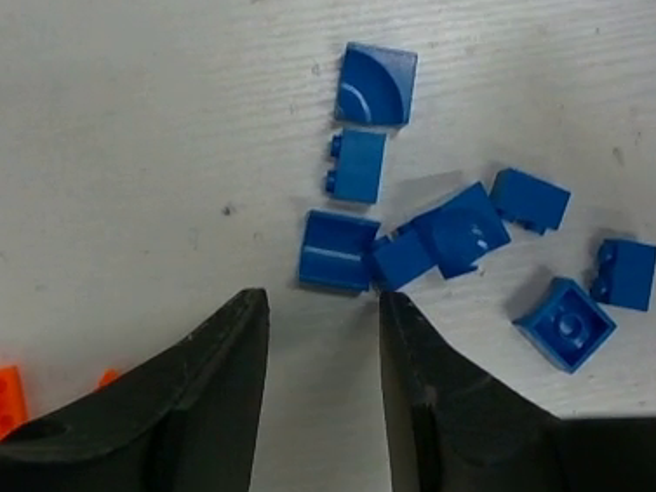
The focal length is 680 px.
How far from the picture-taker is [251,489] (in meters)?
0.156

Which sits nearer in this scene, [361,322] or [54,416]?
[54,416]

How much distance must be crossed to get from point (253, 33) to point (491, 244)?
0.071m

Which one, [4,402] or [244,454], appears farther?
[4,402]

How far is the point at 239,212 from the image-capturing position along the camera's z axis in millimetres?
154

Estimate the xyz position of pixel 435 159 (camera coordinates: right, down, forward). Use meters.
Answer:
(0.025, -0.020, 0.157)

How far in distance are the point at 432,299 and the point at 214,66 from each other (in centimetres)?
7.3

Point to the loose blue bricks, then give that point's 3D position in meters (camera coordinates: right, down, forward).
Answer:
[460,223], at (0.029, -0.005, 0.149)

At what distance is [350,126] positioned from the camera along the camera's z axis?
15.5cm

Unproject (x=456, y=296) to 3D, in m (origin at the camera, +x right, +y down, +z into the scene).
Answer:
(0.030, 0.012, 0.158)

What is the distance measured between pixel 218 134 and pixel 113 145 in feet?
0.075

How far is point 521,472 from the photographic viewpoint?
0.045 meters

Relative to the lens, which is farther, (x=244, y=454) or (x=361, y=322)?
(x=361, y=322)

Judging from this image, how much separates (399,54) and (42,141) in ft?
0.264

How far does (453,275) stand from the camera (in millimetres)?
149

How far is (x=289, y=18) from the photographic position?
0.154m

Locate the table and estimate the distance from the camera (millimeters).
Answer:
(60, 119), 151 millimeters

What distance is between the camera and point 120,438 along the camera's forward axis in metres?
0.073

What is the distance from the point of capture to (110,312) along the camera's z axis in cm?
15.3
